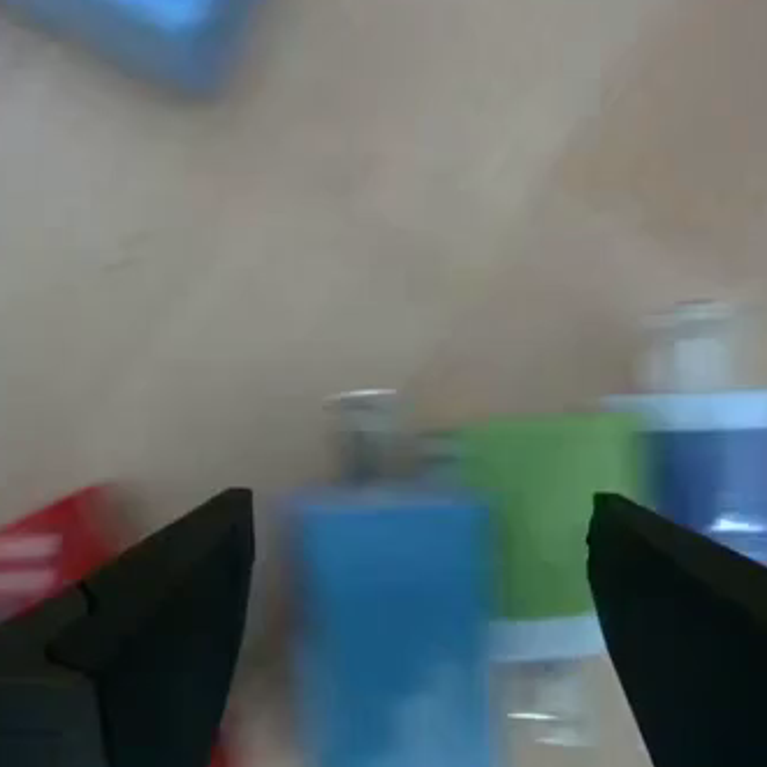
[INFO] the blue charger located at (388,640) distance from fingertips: 1.7 centimetres
